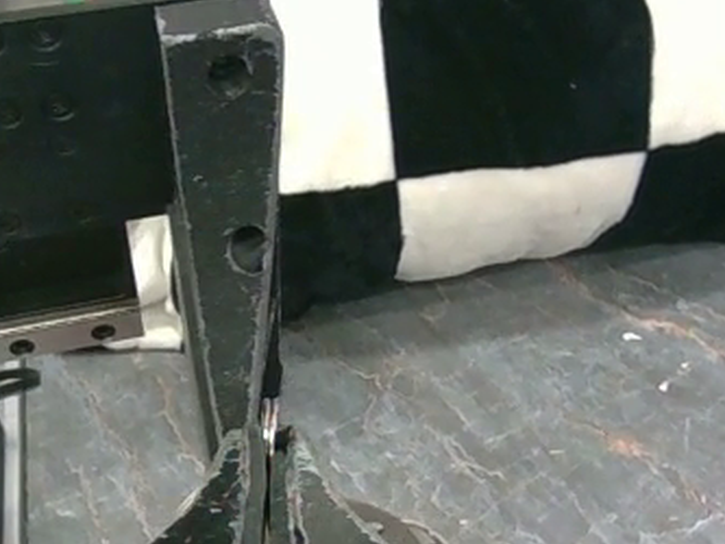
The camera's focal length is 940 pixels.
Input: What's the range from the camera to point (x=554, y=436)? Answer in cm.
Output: 53.7 cm.
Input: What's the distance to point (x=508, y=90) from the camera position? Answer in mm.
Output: 537 mm.
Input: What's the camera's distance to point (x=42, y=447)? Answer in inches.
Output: 21.7 in.
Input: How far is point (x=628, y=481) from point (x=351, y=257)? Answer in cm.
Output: 20.1 cm.
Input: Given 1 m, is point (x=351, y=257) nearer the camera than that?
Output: Yes.
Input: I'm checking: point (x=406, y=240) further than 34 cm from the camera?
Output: Yes.
